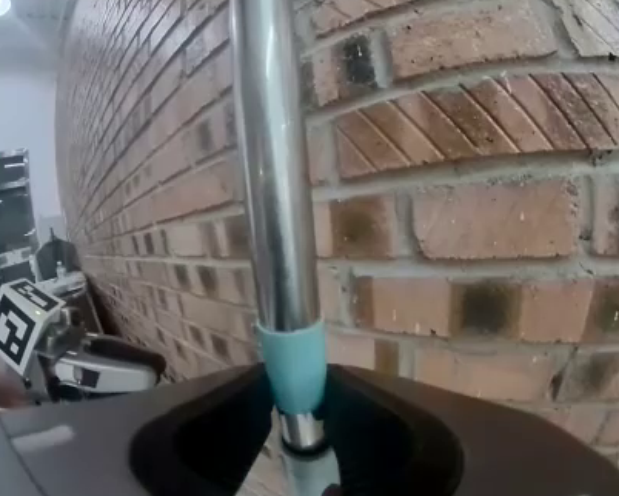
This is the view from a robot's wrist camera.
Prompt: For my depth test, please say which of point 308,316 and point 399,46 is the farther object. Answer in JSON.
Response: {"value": "point 399,46"}

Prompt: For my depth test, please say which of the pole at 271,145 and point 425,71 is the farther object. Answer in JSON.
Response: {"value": "point 425,71"}

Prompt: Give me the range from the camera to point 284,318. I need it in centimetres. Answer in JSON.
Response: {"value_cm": 7.7}

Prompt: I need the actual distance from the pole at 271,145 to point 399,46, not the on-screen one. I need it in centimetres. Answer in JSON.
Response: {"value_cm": 14.7}

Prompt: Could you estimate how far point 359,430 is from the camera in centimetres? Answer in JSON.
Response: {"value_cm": 7.2}

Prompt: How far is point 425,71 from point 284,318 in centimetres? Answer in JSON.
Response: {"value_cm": 17.3}

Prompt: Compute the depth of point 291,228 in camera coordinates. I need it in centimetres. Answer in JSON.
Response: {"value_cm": 7.2}

